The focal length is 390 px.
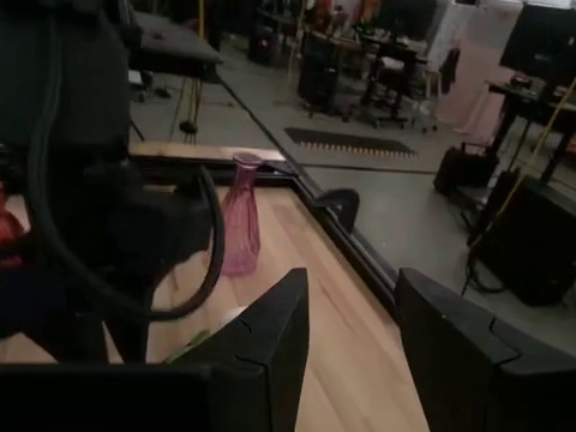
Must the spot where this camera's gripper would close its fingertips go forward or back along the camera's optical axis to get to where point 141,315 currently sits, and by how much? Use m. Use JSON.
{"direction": "forward", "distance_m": 0.097}

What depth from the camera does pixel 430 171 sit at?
350.0 cm

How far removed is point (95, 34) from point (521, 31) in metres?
3.036

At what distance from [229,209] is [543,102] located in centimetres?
271.9

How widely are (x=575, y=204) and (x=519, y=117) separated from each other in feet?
3.417

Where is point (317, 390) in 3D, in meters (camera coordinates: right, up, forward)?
(0.028, -0.163, 0.360)

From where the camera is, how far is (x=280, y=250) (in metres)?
0.546

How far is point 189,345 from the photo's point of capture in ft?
1.235

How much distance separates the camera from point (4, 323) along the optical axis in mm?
183

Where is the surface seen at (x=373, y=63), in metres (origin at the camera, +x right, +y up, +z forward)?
(1.003, 1.782, 4.469)

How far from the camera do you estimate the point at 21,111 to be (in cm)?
16.3

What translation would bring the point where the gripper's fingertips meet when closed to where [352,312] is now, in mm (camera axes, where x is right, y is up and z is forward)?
(58, -97, 355)

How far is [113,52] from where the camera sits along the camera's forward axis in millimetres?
180

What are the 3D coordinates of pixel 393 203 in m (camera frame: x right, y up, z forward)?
(0.753, 0.090, 2.740)

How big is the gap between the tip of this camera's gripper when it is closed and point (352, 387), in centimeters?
30.5

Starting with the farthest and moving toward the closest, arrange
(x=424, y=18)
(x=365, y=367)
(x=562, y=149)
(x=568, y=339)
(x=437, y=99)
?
1. (x=437, y=99)
2. (x=424, y=18)
3. (x=562, y=149)
4. (x=568, y=339)
5. (x=365, y=367)

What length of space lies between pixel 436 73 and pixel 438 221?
2.578m

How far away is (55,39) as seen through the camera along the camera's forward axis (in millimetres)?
166

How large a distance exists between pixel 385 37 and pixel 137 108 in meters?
2.789

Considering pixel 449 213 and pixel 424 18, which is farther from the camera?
pixel 424 18

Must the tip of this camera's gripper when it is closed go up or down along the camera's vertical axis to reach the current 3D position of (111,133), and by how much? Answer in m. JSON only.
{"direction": "up", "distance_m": 0.057}

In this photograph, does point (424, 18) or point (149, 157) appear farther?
point (424, 18)

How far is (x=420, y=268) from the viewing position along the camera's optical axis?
6.792 ft

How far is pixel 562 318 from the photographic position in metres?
1.895

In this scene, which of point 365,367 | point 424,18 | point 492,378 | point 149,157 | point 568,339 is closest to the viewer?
point 492,378

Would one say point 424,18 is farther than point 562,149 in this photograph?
Yes

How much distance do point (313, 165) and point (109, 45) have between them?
9.563ft
